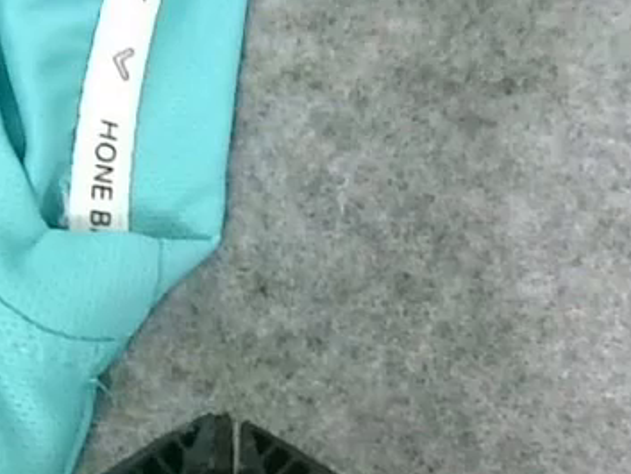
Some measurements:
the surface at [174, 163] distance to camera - 14.5 centimetres
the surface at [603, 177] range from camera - 14.8 centimetres
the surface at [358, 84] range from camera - 15.0 centimetres
